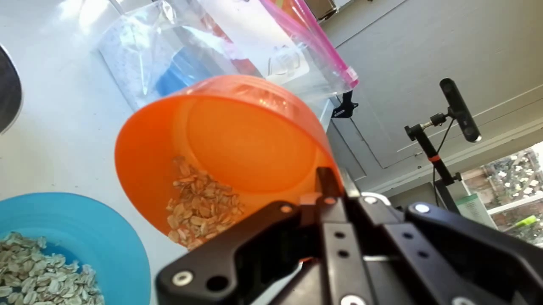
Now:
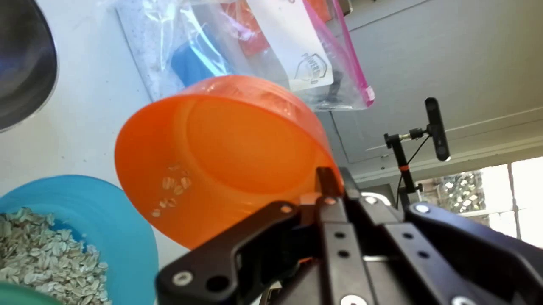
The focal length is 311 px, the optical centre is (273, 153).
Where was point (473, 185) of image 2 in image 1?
[530, 170]
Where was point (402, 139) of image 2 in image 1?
[424, 128]
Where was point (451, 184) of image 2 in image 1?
[505, 173]
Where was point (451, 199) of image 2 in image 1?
[508, 189]
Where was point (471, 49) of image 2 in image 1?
[483, 25]
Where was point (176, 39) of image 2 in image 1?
[155, 64]
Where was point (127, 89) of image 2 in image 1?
[117, 118]
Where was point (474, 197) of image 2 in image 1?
[535, 182]
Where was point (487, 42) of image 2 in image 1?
[498, 14]
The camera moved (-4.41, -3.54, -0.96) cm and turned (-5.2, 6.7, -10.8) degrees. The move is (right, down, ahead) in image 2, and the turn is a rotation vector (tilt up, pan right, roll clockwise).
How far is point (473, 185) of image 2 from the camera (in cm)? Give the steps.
Same point in image 1: (530, 170)
Lens distortion: small
Corrected for the turn = (530, 170) rotated by (5.2, -6.7, 10.8) degrees = (468, 182)
Disparity in x = 468 - 473 = -5 px, too small to triangulate
Estimated depth: about 208.7 cm
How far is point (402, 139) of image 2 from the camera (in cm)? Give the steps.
Same point in image 1: (424, 128)
Lens distortion: small
Corrected for the turn = (424, 128) rotated by (5.2, -6.7, 10.8) degrees = (387, 126)
Disparity in x = 387 - 402 = -15 px
Pixels from centre = 387 - 273 = 114 px
Depth = (focal length * move right - pixels from centre * move ahead) / disparity = (311 * (-4.41) - 114 * (-0.96)) / (-15) = (-1371.51 - (-109.44)) / (-15) = -1262.07 / (-15) = 84.1 cm
